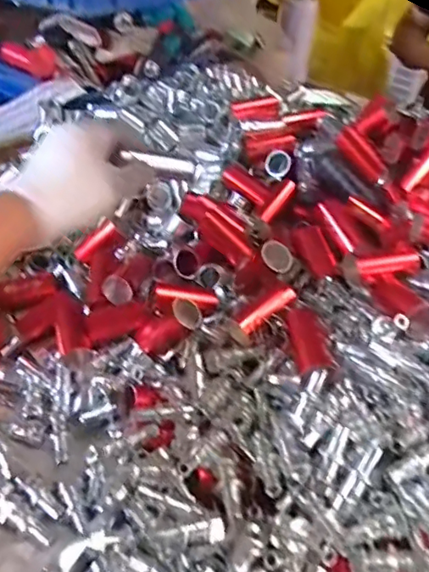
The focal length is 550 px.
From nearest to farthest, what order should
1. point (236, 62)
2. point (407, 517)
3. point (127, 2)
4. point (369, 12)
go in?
point (407, 517) < point (127, 2) < point (236, 62) < point (369, 12)

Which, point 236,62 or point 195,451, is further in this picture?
point 236,62

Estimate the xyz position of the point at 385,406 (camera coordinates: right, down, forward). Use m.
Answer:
(0.132, 0.093, 0.420)

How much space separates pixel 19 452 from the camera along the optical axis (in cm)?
47.9

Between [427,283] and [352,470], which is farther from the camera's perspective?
[427,283]

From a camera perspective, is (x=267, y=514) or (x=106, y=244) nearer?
(x=267, y=514)

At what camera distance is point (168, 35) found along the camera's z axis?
0.951 meters

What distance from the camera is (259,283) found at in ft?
1.726

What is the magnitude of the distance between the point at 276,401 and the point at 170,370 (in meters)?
0.107

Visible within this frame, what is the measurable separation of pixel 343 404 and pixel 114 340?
0.750 ft

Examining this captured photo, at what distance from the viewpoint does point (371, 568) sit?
14.64 inches

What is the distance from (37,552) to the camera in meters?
0.430

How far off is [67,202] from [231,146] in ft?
1.034

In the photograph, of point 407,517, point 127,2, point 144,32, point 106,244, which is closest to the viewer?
point 407,517

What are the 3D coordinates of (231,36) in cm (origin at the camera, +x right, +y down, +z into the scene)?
(3.2, -46.0, 100.6)

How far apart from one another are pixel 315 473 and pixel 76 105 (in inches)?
22.80

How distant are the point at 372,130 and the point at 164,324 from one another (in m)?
0.333

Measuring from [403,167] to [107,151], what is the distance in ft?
1.001

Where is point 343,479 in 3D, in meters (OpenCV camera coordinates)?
(0.094, 0.140, 0.394)

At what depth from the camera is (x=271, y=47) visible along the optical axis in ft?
3.440

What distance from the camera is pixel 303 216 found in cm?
65.2

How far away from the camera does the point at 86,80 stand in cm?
82.9

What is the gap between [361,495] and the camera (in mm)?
389
